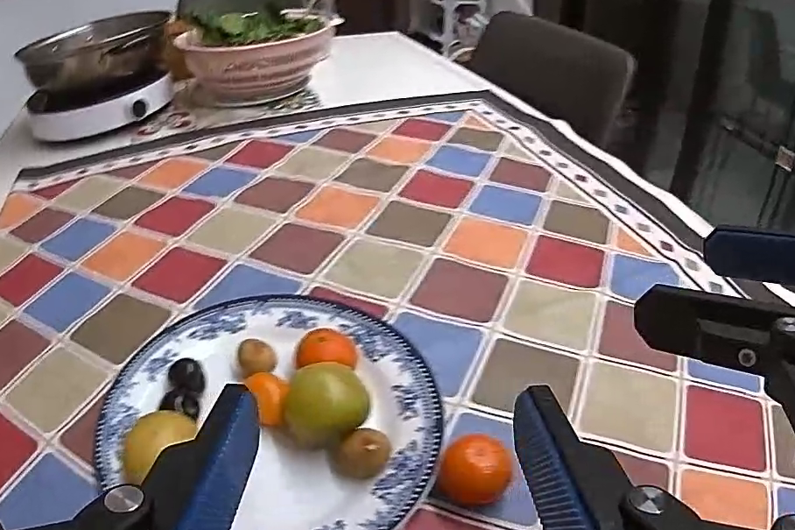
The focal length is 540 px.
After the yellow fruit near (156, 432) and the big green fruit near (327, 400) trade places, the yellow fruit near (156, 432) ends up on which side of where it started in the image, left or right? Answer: Right.
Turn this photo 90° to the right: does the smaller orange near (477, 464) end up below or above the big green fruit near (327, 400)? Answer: Below.
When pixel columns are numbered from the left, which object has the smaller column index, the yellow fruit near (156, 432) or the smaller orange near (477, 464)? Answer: The yellow fruit.
